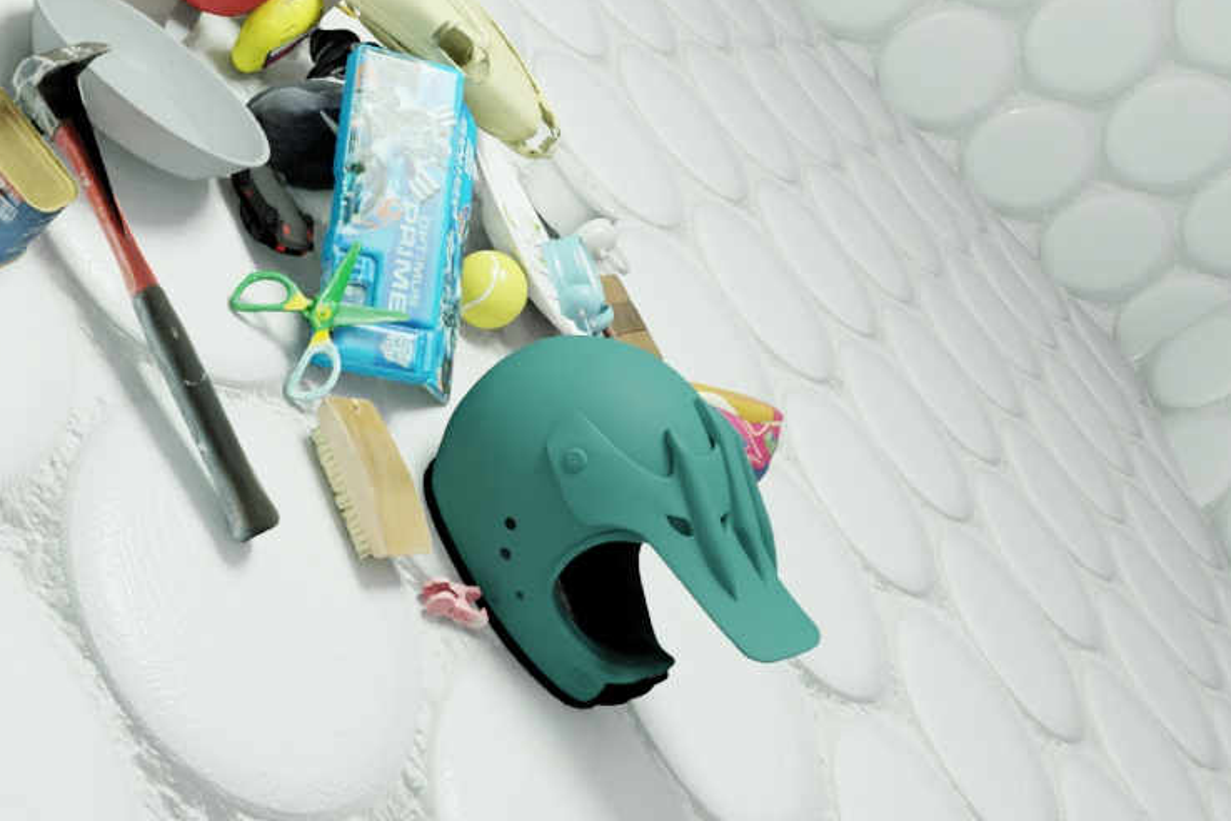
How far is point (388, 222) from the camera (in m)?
1.12
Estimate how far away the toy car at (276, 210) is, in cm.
113.6
